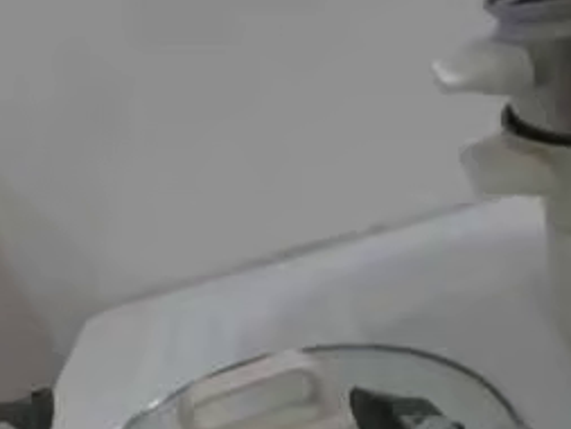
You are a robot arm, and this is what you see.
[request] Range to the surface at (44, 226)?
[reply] 30.4 in
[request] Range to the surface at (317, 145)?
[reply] 30.1 in
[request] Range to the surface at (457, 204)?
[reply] 31.1 in
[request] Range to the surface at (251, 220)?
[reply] 30.8 in
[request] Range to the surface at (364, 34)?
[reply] 29.0 in
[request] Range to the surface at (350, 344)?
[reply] 22.6 in
